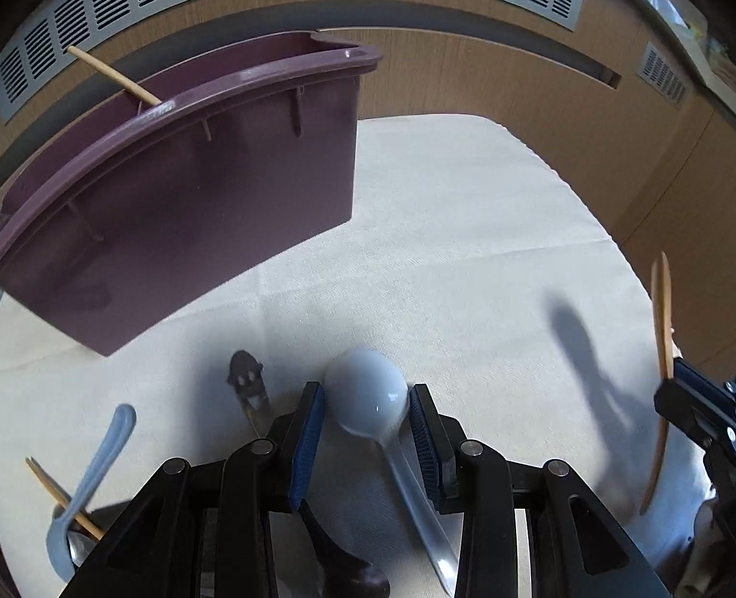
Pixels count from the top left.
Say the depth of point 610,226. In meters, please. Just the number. 0.649
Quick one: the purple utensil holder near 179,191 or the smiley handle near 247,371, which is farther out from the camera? smiley handle
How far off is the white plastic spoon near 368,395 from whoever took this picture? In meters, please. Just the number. 0.120
